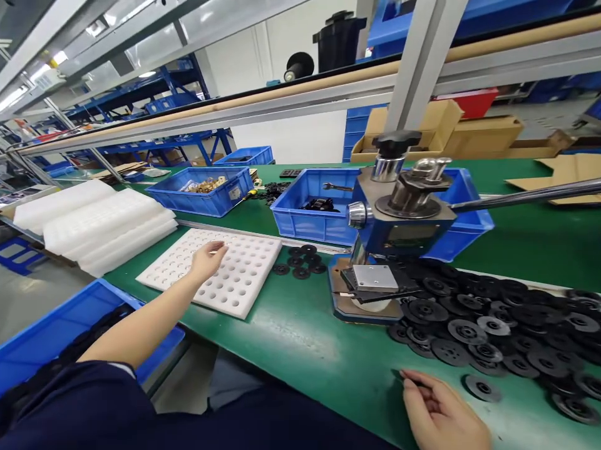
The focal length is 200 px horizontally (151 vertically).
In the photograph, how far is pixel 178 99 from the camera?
4.983ft

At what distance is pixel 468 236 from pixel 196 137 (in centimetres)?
221.0

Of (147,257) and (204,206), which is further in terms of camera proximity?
(204,206)

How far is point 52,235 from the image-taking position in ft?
1.280

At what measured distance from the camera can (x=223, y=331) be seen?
1.288 feet

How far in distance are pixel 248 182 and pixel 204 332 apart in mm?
735

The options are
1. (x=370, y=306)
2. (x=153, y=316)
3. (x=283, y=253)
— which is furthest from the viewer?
(x=283, y=253)

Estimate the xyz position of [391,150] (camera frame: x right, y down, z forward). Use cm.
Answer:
(9.2, -10.6, 24.4)

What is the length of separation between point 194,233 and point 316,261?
0.409 metres

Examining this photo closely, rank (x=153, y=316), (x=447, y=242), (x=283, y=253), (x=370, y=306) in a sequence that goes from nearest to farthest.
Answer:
(x=153, y=316) < (x=370, y=306) < (x=447, y=242) < (x=283, y=253)

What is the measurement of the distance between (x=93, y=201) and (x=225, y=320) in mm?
689

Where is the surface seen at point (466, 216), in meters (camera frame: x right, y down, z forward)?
(0.321, -0.021, 0.496)

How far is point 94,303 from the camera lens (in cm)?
43.7

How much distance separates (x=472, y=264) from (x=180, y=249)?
123.6 cm

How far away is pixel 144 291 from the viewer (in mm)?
460

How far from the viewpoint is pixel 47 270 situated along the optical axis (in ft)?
3.214

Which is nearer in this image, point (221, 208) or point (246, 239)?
point (246, 239)

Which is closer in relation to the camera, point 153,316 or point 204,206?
point 153,316

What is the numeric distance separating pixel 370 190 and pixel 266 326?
0.399 m

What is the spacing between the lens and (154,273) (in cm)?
46.9

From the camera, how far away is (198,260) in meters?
0.499

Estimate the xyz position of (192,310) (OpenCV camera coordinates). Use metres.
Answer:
(-0.254, 0.273, 0.417)

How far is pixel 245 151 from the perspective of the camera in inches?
53.72
